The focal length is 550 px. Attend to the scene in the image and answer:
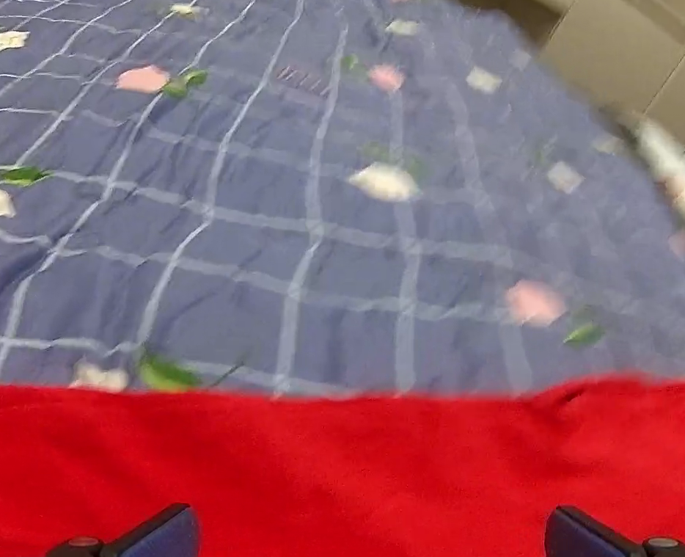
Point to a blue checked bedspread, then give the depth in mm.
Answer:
[221, 162], 359 mm

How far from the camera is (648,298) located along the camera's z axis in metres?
0.425

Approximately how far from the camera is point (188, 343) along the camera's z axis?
0.777 ft

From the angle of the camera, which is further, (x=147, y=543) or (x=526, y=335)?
(x=526, y=335)

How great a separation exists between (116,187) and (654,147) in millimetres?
1072

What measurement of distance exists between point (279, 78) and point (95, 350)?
361mm

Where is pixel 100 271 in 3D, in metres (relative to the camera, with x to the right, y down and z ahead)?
(-0.119, -0.007, 0.252)

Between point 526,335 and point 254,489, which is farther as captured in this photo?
point 526,335

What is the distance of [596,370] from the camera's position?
1.013 feet

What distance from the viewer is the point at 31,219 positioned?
26.1cm

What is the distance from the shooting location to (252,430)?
0.193 m

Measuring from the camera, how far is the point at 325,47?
61.4 cm

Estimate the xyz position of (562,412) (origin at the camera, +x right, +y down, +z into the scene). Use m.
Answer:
(0.113, 0.066, 0.259)

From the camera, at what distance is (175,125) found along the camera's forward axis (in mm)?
374

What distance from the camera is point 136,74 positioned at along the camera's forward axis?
414 millimetres

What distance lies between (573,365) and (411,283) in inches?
4.33

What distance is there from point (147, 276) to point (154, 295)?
15mm

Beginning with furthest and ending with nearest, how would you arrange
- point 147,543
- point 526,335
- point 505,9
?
point 505,9 → point 526,335 → point 147,543
